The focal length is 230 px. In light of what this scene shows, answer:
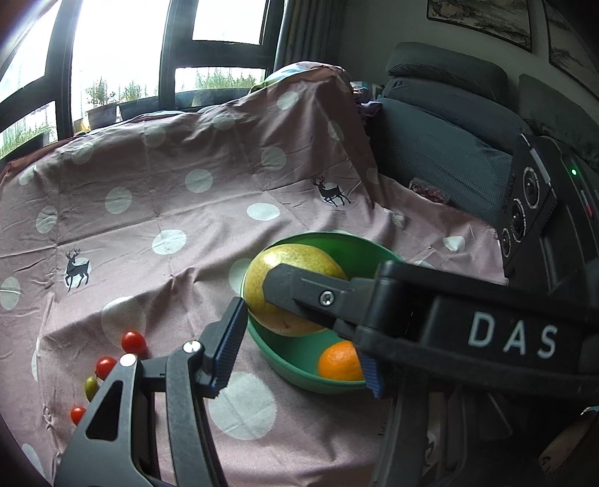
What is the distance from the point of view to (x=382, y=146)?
679mm

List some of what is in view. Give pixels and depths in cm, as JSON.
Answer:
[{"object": "pink polka-dot cloth", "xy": [187, 224], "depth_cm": 40.2}, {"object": "yellow-green pear", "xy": [288, 254], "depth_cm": 11.7}, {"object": "dark sofa", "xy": [442, 150], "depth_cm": 57.7}, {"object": "bowl", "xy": [337, 238], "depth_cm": 30.4}]

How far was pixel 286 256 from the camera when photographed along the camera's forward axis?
0.116m

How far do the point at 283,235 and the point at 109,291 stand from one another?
0.308 meters

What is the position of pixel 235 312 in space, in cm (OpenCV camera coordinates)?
(-3.0, 3.1, 10.1)

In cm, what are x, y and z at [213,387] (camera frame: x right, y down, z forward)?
(-2.9, 4.8, 6.3)

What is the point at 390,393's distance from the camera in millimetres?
60

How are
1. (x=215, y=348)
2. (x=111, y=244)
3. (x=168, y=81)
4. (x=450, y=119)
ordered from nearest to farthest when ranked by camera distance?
(x=215, y=348)
(x=111, y=244)
(x=450, y=119)
(x=168, y=81)

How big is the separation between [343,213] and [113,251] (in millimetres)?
489

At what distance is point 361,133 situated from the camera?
617 mm

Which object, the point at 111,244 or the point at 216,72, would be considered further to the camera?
the point at 216,72

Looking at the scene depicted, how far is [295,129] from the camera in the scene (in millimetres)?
568

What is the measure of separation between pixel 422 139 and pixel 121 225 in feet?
2.799

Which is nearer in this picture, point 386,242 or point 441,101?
point 386,242

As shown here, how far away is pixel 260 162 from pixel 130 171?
0.328 meters

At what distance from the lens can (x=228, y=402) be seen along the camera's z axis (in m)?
0.170

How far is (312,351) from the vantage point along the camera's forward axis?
24.1 cm

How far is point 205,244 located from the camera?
1.184ft
